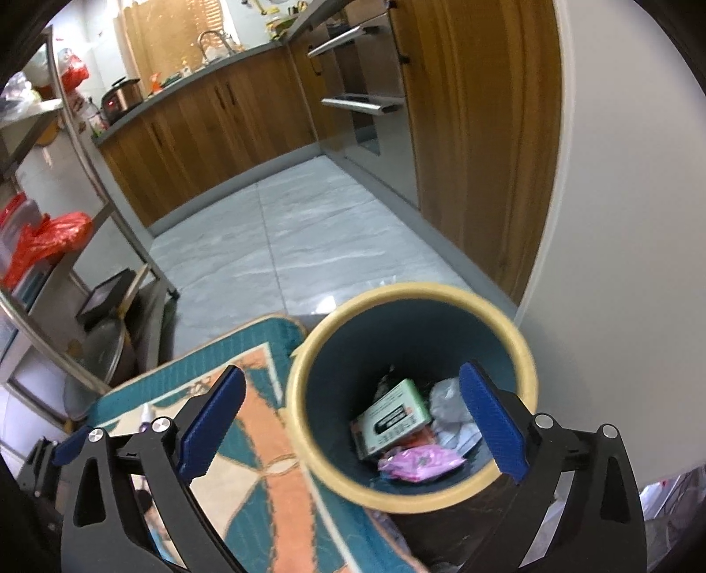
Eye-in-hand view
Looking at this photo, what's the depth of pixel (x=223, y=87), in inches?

~39.5 inches

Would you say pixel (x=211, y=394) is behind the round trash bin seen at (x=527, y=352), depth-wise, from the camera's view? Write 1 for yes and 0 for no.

0

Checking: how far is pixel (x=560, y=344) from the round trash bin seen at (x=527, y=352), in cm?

~5.1 centimetres

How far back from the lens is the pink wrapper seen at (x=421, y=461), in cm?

~28.4 centimetres

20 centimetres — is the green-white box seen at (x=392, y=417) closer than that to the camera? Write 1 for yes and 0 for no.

0

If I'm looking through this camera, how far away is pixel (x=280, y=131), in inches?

~51.6 inches

